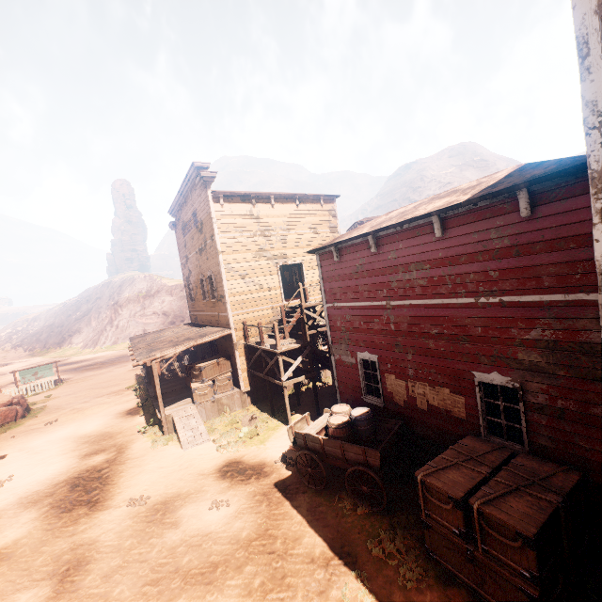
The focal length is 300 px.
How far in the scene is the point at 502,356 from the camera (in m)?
6.38

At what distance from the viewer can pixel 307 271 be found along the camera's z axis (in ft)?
59.0

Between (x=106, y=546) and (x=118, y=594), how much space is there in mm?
1792

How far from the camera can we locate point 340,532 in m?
7.16

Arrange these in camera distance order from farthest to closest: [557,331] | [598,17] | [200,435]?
[200,435] → [557,331] → [598,17]

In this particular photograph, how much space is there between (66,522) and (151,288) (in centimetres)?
5852

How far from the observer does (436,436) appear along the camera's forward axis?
8.15 meters

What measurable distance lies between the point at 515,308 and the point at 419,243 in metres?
2.64

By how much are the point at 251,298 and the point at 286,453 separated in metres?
7.99

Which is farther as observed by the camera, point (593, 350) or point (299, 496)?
point (299, 496)

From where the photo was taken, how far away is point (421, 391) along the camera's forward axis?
8.30 m

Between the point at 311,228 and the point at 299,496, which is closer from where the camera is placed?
the point at 299,496

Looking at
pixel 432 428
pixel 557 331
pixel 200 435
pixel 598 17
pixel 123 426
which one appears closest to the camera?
pixel 598 17

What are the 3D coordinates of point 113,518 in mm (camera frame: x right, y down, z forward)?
(-5523, 6409, 8859)

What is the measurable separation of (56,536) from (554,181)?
47.9 ft

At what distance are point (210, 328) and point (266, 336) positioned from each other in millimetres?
3605

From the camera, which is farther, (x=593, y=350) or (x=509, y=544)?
(x=593, y=350)

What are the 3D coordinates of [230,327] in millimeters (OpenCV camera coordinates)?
(-3596, 1376, 15445)

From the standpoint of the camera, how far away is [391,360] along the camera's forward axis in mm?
9102

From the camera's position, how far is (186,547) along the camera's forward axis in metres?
7.40

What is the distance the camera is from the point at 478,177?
7262cm

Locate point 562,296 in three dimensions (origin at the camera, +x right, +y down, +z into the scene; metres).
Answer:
(4.66, -0.08, 5.36)

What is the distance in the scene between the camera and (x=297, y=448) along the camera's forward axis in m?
9.21
